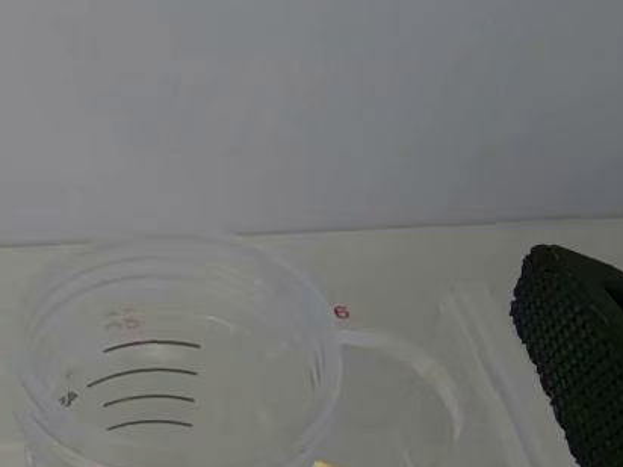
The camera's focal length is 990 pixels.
Operator: Looking at this photo, is point column 180, row 77 farther from the camera than point column 549, row 192?
Robot: No
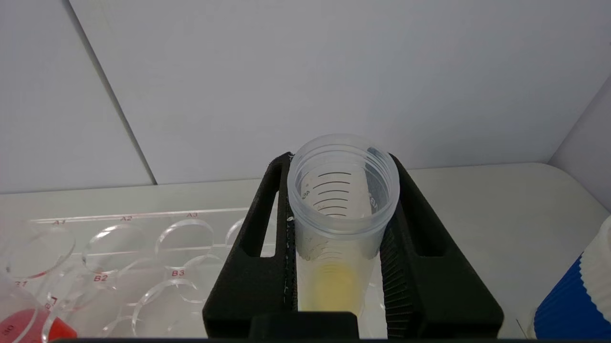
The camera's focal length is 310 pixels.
Operator: Looking at this photo, is point column 370, row 116 farther from the camera than point column 589, row 327?
Robot: Yes
